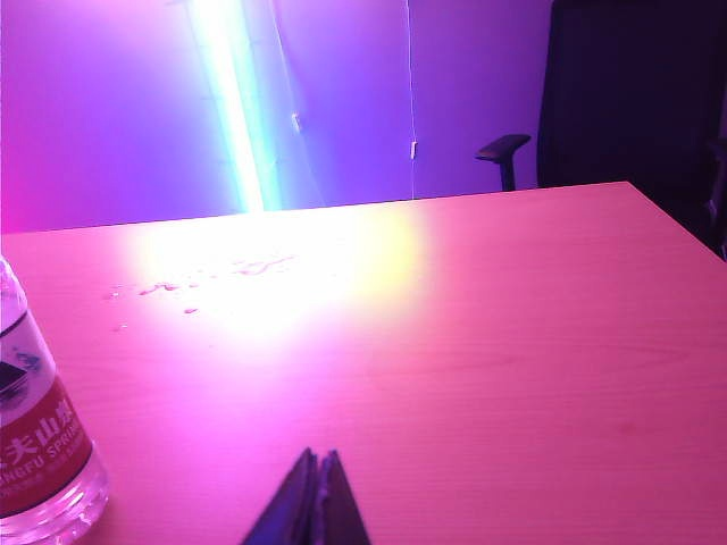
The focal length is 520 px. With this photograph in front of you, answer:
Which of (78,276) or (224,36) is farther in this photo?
(224,36)

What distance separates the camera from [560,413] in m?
0.334

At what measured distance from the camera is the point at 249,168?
1944mm

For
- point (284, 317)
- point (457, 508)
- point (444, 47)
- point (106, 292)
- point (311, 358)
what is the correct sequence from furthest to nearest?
point (444, 47)
point (106, 292)
point (284, 317)
point (311, 358)
point (457, 508)

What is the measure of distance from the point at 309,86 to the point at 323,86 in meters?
0.048

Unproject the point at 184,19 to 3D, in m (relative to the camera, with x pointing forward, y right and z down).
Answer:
(1.681, -0.600, -0.813)

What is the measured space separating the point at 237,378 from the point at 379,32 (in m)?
1.572

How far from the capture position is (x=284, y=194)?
2047 millimetres

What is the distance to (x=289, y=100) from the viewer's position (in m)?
1.844

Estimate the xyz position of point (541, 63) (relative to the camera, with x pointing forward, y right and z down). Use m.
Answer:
(1.727, 0.569, -0.692)

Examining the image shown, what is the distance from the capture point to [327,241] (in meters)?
0.643

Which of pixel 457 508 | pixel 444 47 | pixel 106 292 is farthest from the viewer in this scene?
pixel 444 47

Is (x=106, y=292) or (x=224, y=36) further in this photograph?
(x=224, y=36)

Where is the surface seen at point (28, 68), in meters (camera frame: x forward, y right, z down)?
(1.754, -1.158, -0.687)

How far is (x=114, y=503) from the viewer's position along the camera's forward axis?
30.7cm

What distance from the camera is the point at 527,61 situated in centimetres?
172.8

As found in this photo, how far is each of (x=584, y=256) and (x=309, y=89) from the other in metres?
1.498

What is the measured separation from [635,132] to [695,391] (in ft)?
4.347

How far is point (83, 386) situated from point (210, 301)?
14.4 centimetres

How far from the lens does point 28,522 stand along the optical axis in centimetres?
26.1

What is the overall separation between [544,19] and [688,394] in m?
1.638

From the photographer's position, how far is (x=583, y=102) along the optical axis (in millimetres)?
1480
